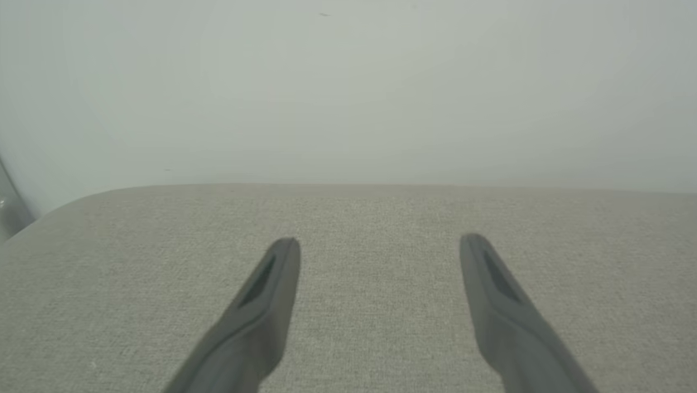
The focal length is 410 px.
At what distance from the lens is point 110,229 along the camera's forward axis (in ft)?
1.345

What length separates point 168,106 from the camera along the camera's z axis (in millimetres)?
637

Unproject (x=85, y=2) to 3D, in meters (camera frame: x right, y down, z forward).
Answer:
(-0.345, -0.256, 0.579)

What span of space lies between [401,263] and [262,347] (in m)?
0.247

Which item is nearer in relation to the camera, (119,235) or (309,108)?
(119,235)

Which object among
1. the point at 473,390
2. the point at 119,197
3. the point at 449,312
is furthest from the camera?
the point at 119,197

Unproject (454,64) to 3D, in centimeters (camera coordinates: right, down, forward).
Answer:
(14.5, -18.2, 55.6)

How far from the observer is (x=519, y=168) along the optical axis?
24.28 inches

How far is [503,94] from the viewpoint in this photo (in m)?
0.567

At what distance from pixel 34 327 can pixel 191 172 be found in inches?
16.42

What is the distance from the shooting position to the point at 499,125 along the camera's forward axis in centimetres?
58.8

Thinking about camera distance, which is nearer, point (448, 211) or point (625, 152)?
point (448, 211)

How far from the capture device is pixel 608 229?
34.7 centimetres

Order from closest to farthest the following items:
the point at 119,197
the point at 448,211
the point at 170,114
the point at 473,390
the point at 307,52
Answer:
the point at 473,390 < the point at 448,211 < the point at 119,197 < the point at 307,52 < the point at 170,114

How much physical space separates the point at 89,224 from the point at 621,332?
1.555 feet

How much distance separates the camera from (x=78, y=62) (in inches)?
24.47

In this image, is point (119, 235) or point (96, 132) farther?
point (96, 132)

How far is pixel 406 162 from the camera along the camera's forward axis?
63.3cm

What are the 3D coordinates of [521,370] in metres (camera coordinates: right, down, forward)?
(0.029, 0.029, 0.064)

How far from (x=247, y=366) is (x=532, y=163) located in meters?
0.623

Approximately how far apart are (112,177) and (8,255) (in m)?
0.342

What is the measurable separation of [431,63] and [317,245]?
33.9 centimetres

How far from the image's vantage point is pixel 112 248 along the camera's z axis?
1.234ft
